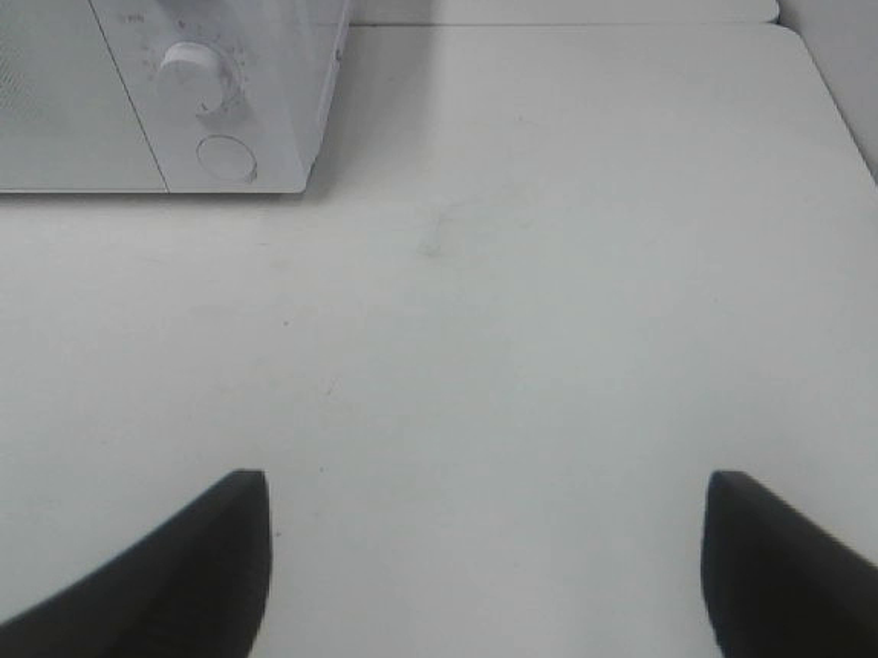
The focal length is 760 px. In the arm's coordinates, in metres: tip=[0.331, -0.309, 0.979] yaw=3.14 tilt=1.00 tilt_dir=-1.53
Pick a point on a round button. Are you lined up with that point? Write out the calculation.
Round button: at (225, 158)
Going straight down, the gripper lands: below the picture
Error right in the picture ≈ -0.177 m
Error up in the picture ≈ 0.336 m
Picture right, in the arm's axes = (cos(yaw), sin(yaw)) = (cos(3.14), sin(3.14)) = (-1.000, 0.002)
Picture up, in the arm's axes = (-sin(yaw), cos(yaw)) = (-0.002, -1.000)
Move = error right · picture right + error up · picture up = -0.177 · (-1.000, 0.002) + 0.336 · (-0.002, -1.000) = (0.176, -0.336) m
New position = tip + move = (0.331, -0.309) + (0.176, -0.336) = (0.507, -0.645) m
Distance to move = √(0.176² + (-0.336)²) = 0.379 m
Lined up (within 0.02 m)? 0.379 ≥ 0.02, so no
